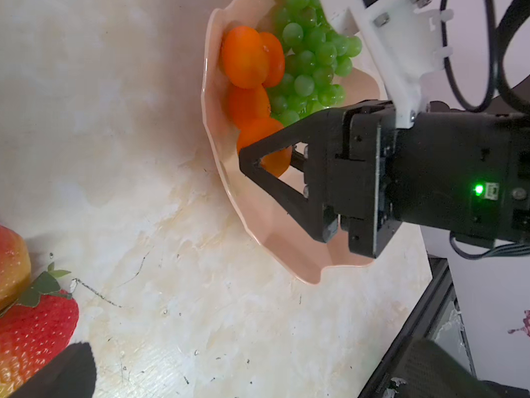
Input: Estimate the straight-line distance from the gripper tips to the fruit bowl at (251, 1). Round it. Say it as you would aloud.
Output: Twenty-five centimetres
